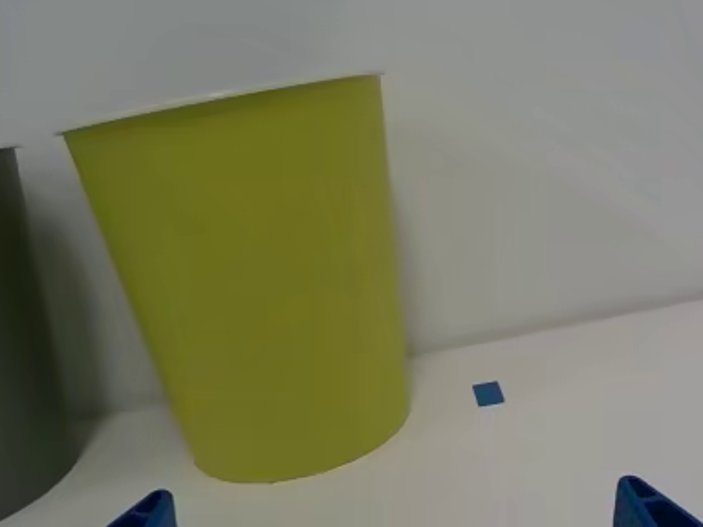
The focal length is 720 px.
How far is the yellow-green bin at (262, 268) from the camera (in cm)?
43.2
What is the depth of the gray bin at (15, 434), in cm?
48.3
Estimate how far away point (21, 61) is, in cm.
52.6
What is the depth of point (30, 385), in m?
0.48
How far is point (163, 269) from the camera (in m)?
0.41
